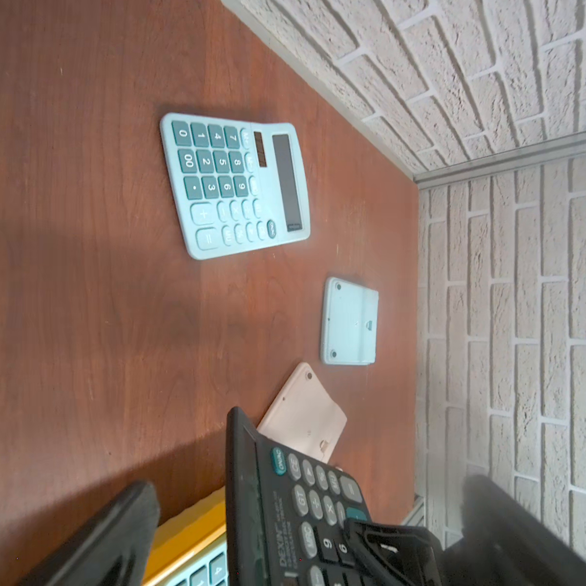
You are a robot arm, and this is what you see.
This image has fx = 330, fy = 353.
**Question:** Assuming the black calculator at <291, 501> and the light blue calculator at <232, 161> were identical in real size, which would cover fewer pixels, the light blue calculator at <232, 161> or the black calculator at <291, 501>?
**Answer:** The light blue calculator

**Question:** Which side of the photo, top or bottom, should a crop start from so that the light blue calculator at <232, 161> disappears before the black calculator at <291, 501>?
**Answer:** Top

**Question:** If a horizontal line swept up the image from its bottom edge, which would it touch first, the light blue calculator at <232, 161> or the black calculator at <291, 501>?
**Answer:** The black calculator

